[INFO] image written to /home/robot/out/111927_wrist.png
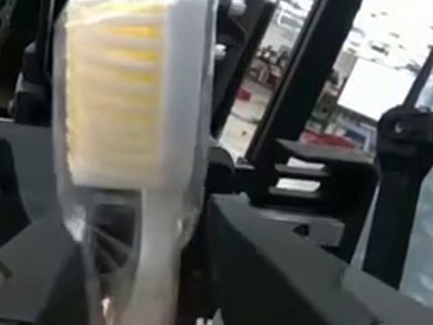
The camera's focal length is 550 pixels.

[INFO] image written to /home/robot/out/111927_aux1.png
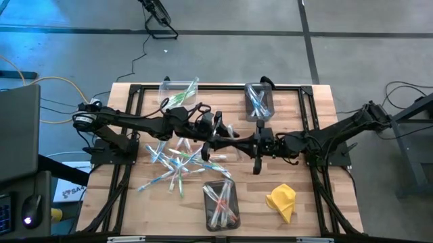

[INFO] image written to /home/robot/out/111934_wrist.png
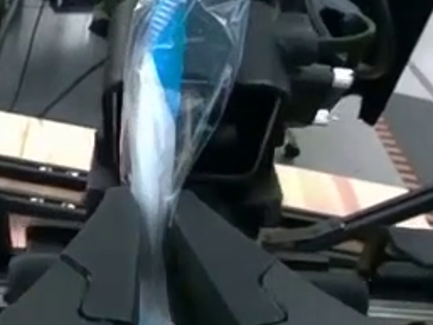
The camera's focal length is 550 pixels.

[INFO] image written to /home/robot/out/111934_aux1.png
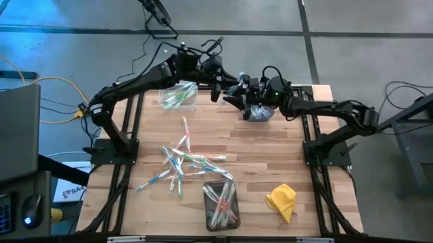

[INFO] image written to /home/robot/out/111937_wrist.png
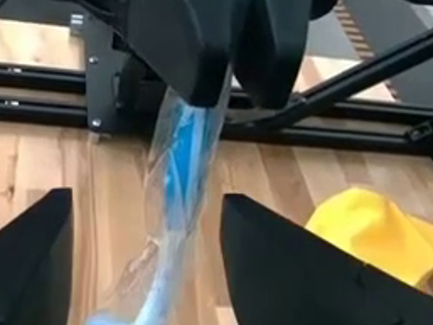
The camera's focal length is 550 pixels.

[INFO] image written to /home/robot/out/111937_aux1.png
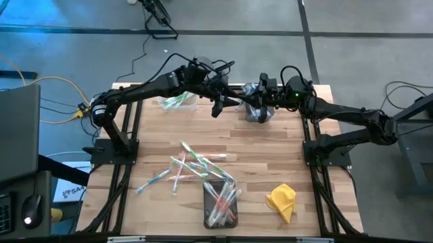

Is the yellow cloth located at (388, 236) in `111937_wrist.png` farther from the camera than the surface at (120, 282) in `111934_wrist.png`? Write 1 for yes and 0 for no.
1
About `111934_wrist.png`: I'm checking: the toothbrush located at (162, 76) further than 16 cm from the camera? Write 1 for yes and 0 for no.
0
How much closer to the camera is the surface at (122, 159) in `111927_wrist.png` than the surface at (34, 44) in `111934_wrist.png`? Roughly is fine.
230 cm.
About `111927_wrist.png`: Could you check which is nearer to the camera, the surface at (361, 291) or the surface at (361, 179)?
The surface at (361, 291).
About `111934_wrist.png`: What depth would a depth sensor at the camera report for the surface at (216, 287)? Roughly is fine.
Approximately 8 cm.
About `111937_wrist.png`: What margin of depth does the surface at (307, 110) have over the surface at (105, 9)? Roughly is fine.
Approximately 50 cm.
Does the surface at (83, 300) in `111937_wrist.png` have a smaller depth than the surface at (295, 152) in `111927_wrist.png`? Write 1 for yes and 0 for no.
0
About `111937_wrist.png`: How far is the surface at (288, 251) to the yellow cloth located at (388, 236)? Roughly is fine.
Approximately 50 cm.
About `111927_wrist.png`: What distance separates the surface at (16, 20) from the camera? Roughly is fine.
Approximately 25 cm.
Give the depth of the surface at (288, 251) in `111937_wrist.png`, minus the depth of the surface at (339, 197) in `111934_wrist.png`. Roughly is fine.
-73 cm.
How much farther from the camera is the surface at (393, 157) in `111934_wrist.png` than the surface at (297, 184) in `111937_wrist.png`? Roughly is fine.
216 cm.
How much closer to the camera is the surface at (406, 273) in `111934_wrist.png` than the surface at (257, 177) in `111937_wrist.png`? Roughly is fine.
43 cm.
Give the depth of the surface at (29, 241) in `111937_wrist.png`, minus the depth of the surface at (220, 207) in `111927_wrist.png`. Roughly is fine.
-2 cm.
